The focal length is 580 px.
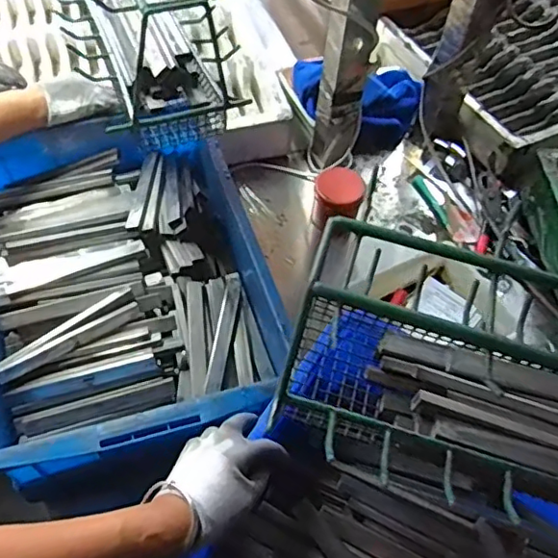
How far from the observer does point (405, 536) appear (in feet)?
1.895

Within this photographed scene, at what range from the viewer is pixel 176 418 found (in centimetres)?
59.6

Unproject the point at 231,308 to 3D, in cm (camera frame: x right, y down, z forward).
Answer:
(-6.1, 3.7, 73.7)

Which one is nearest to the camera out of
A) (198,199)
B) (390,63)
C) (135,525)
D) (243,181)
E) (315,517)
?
(135,525)

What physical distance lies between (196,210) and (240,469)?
0.403 metres

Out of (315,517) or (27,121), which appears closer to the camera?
(315,517)

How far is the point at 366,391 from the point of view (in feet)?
1.595

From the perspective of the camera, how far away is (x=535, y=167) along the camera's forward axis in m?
0.954

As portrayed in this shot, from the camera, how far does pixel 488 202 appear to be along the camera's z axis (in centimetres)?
94.8

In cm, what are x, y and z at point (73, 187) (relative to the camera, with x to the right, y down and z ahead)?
(-30.0, -13.4, 83.9)

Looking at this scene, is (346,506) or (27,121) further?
(27,121)

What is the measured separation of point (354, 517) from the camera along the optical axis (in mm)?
587

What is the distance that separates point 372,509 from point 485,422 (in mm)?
200

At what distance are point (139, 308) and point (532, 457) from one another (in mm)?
488

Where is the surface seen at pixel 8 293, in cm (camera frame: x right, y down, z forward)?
(-34.2, 1.9, 72.2)

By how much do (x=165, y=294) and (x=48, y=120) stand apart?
30.1 centimetres

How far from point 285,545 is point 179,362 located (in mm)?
268

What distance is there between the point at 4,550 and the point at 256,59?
88.6cm

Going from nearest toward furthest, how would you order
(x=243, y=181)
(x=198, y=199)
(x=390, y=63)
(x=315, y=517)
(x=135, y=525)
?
(x=135, y=525), (x=315, y=517), (x=198, y=199), (x=243, y=181), (x=390, y=63)

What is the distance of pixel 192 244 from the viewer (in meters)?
0.795

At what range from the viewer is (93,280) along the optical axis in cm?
74.7

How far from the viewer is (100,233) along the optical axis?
0.787 m

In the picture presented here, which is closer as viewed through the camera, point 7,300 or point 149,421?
point 149,421
